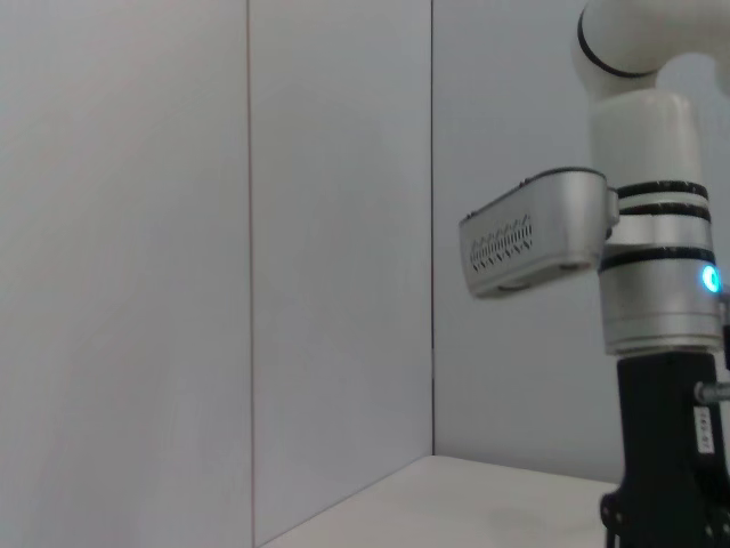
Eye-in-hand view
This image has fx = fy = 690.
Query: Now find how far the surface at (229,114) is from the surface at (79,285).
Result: About 21.3 cm.
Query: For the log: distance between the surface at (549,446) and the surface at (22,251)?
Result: Roughly 69.8 cm.
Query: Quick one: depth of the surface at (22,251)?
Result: I'd say 45.3 cm.
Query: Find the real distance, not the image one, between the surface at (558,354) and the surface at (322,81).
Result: Close to 46.1 cm.
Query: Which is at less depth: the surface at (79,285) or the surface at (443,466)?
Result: Closer: the surface at (79,285)
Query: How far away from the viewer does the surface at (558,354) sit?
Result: I'd estimate 90.6 cm.
